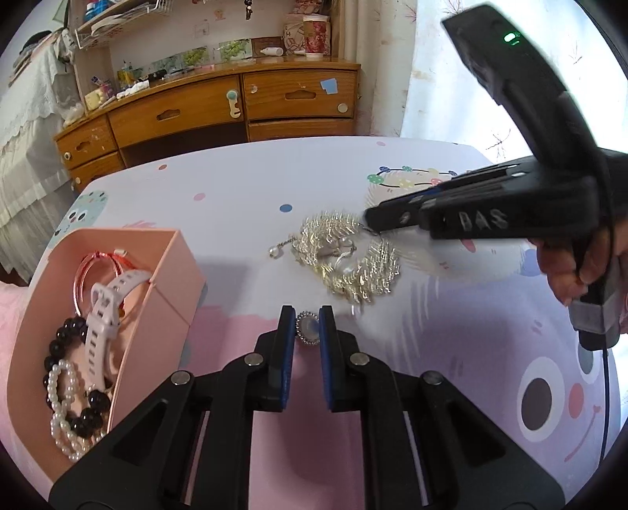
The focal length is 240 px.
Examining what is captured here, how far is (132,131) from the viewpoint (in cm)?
58.5

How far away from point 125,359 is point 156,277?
0.142 ft

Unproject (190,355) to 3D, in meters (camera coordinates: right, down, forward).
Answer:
(-0.069, 0.065, 0.120)

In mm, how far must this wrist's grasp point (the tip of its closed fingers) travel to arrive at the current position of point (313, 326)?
12

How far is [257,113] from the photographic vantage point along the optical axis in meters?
0.634

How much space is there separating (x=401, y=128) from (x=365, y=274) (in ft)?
1.301

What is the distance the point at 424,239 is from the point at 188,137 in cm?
76.8

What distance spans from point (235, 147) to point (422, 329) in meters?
0.292

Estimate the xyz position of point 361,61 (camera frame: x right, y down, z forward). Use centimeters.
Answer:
(16.1, -55.9, 56.2)

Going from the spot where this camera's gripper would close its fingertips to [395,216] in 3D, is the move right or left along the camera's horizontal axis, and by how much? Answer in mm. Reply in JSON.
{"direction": "right", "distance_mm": 53}

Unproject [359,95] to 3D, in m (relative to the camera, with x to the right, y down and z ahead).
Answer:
(0.159, -0.465, 0.632)

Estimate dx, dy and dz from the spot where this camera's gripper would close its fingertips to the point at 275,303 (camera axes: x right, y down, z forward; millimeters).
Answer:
(-20, 0, 15)

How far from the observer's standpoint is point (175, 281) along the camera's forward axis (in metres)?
0.117

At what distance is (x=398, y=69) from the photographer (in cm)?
38.1

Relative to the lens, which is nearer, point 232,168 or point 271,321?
point 271,321

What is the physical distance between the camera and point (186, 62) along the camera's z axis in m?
0.820

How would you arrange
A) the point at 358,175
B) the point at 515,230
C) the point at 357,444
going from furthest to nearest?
the point at 358,175 → the point at 357,444 → the point at 515,230

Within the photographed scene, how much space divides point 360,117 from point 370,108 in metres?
0.087

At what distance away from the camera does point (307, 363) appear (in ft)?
0.394

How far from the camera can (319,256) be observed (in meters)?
0.161

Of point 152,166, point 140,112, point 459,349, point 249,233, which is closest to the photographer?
point 459,349

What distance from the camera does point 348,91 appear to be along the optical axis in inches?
23.89

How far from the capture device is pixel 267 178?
23.6 centimetres

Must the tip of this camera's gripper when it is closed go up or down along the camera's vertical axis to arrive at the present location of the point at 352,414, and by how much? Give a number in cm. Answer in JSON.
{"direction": "down", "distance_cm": 5.1}

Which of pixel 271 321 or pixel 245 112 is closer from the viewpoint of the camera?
pixel 271 321

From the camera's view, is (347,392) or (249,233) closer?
(347,392)

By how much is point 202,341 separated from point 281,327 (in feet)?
0.209
